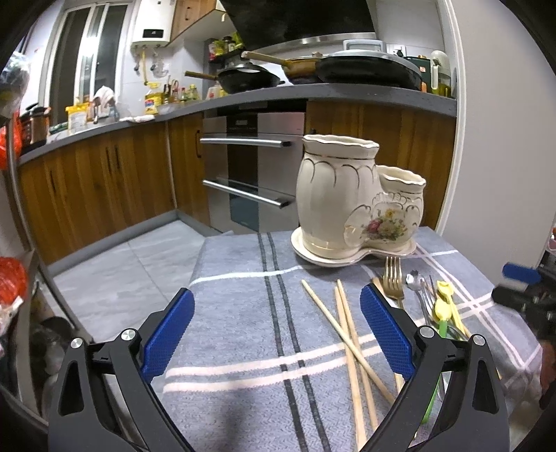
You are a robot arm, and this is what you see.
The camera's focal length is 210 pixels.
(1) If you measured straight from the spot at pixel column 149, row 117 to the spot at pixel column 273, row 356 with a ruler, what would you get? A rough figure will do.
Solution: Approx. 1415 millimeters.
(2) What's the camera depth reading for the spot at pixel column 384, row 125? A rough figure will do.
Solution: Approx. 450 millimeters.
(3) how far is it the spot at pixel column 199, row 325 to the spot at pixel column 258, row 276
A rough figure will do.
Solution: Approx. 92 millimeters.
(4) Measured from the camera, is the spot at pixel column 199, row 325 farther than the spot at pixel column 324, row 281? Return a boolean.
Solution: False
(5) Can you tell if the spot at pixel column 366, row 378 is closer to the camera than the spot at pixel column 258, row 276? Return a boolean.
Solution: True
(6) Which is further into the scene, the spot at pixel column 149, row 117 or the spot at pixel column 273, row 356?
Solution: The spot at pixel column 149, row 117.
(7) Now find how far the spot at pixel column 366, row 378 is from the spot at pixel column 384, row 125. A rough figure will do.
Solution: Approx. 538 millimeters.
